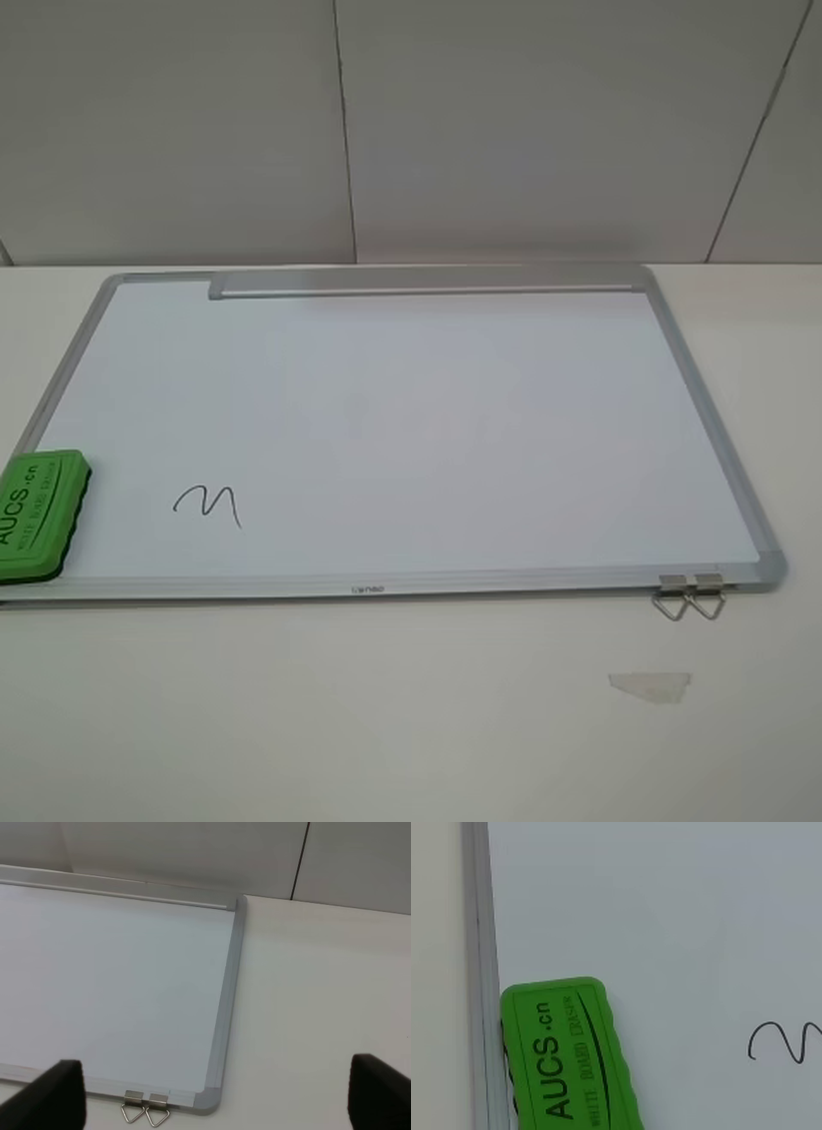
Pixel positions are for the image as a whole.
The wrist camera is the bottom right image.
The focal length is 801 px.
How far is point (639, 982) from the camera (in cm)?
46.8
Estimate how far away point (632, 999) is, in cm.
46.1
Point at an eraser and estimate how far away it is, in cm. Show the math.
Pixel: (567, 1076)
Edges: (513, 1087), (627, 1067)
Span in pixels = sqrt((627 - 513)**2 + (1087 - 1067)**2) = 116 px
Actual span ~ 5.8 cm
Distance = focal length * actual span / span in pixels = 801 * 5.8 / 116 = 40.1 cm
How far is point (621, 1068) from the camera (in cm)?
40.5
